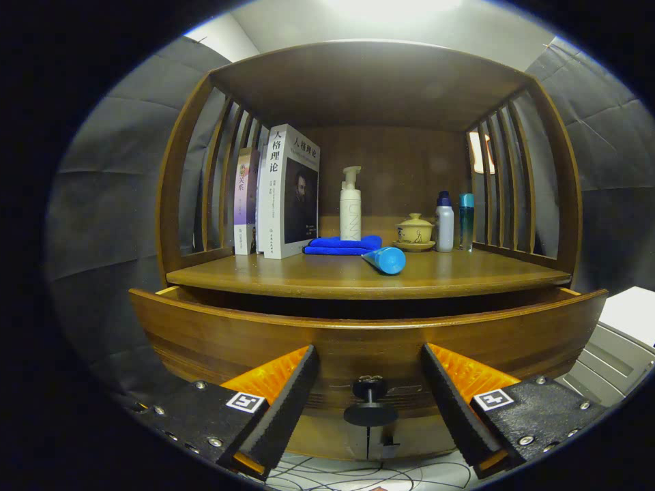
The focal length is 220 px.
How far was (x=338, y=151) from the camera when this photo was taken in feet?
1.73

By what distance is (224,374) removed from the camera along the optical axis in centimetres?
16.3

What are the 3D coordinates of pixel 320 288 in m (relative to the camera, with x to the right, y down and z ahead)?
(-0.007, 0.045, 0.203)

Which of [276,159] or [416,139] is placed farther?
[416,139]

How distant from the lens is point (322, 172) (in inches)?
21.30

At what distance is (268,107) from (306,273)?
1.400ft

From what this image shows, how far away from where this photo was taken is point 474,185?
0.45 meters

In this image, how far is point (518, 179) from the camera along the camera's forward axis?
0.887 feet

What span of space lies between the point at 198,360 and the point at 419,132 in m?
0.68

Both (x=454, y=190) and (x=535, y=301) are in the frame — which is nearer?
(x=535, y=301)

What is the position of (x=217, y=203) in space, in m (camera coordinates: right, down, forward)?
(-0.202, -0.087, 0.366)

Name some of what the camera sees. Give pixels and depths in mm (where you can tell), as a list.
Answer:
- brown wooden countertop (333,273): 260 mm
- small dark round knob (370,402)
- white pump bottle (350,204): 432 mm
- blue tube (385,259): 240 mm
- folded blue cloth (342,245): 399 mm
- yellow lidded ceramic cup (415,230): 398 mm

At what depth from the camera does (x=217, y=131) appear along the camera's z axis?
309 mm

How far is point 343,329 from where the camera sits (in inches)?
5.41

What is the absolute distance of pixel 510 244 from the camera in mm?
307

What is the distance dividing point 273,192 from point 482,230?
1.507 feet

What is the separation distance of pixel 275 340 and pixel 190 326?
0.09 meters

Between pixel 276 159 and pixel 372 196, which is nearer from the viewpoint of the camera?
pixel 276 159
